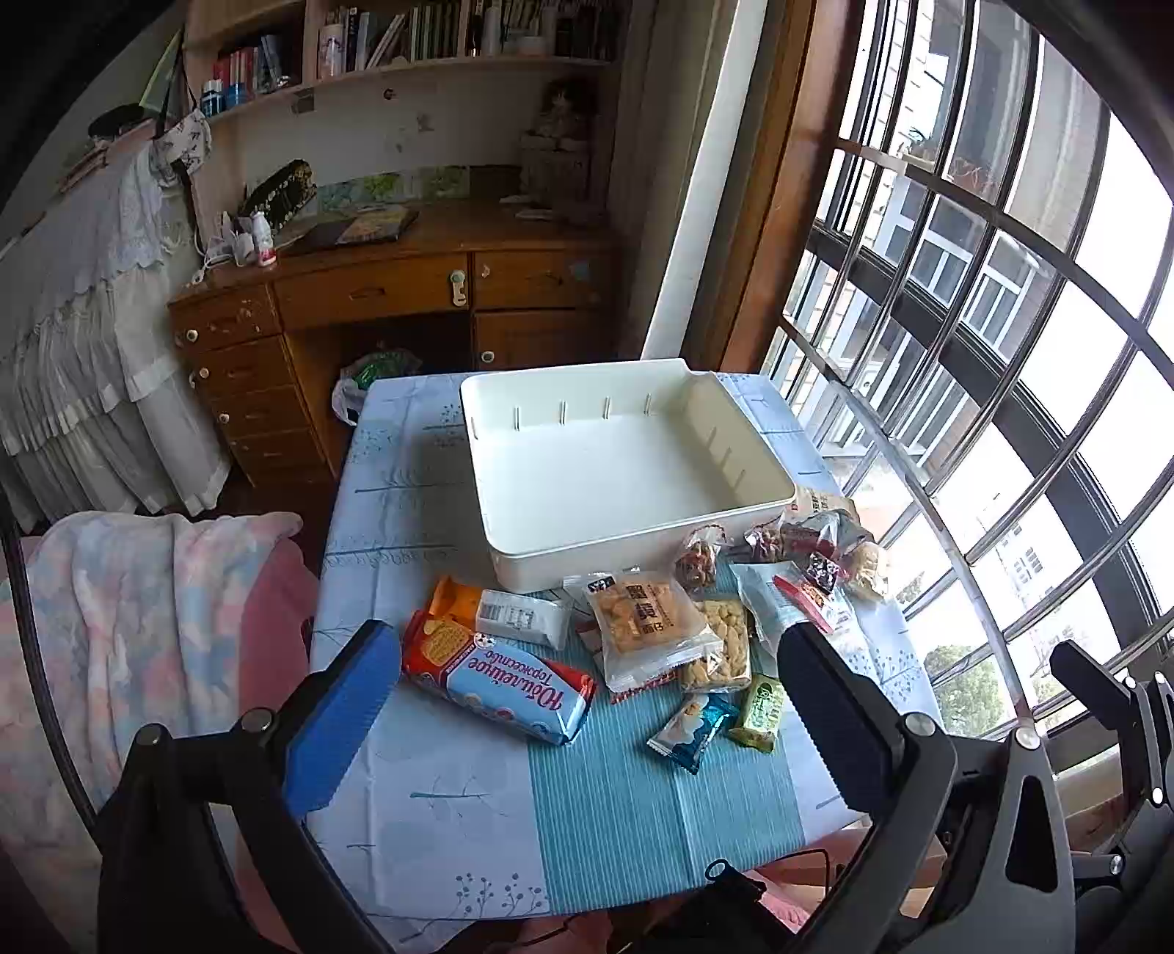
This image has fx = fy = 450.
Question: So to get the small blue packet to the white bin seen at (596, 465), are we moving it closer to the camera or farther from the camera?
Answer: farther

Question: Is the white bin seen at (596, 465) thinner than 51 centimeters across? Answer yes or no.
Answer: Yes

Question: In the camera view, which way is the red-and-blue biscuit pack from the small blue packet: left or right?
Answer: left

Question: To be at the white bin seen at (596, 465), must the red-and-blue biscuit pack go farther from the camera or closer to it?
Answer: farther

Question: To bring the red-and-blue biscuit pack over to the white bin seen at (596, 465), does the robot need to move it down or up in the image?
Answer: up

